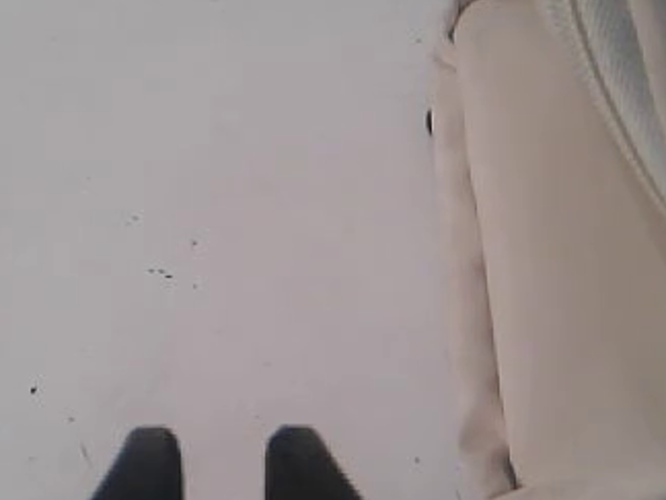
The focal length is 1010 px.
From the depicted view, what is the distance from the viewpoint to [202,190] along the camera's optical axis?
0.367m

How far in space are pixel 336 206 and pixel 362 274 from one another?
3.4 cm

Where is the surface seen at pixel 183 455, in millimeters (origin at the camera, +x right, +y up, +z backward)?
(-43, -59, -289)

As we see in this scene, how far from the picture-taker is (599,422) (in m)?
0.247

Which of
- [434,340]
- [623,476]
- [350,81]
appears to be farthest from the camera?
[350,81]

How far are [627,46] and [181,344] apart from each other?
0.584 ft

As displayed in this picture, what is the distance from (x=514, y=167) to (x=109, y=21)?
0.221 meters

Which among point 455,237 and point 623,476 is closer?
point 623,476

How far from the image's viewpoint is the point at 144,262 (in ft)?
1.127

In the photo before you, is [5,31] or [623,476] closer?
[623,476]

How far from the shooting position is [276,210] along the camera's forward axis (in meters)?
0.357

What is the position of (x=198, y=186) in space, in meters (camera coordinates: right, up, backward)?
(-0.049, 0.024, -0.369)

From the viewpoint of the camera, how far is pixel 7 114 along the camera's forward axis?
40.9cm

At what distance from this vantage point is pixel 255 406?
29.9cm

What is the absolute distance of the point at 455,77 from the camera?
1.243ft

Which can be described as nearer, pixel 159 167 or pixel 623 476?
pixel 623 476

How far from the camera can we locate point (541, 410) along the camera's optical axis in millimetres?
259

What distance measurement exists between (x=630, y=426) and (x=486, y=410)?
0.042 m

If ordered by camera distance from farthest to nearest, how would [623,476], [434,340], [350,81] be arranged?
[350,81] → [434,340] → [623,476]

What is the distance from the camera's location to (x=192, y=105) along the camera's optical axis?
403 millimetres

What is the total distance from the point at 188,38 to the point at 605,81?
27.8 cm

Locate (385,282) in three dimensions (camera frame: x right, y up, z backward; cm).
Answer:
(1.7, -1.1, -32.9)

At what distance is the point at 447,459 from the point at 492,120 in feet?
0.375
